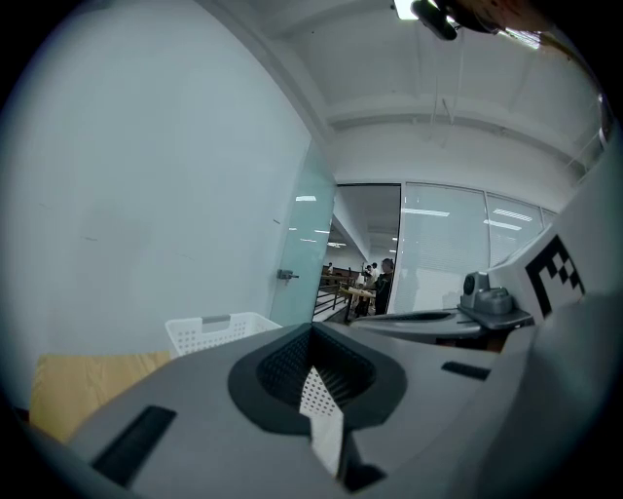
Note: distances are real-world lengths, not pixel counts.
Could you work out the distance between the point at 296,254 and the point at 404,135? 90.9 inches
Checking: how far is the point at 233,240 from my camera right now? 32.5 inches
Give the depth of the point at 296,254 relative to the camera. 52.1 inches
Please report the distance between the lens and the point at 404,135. 63.7 inches
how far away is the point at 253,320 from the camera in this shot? 16.0 inches
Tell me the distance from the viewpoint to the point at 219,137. 23.9 inches
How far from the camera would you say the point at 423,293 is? 52.6 inches
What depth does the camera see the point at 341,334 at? 3.3 inches
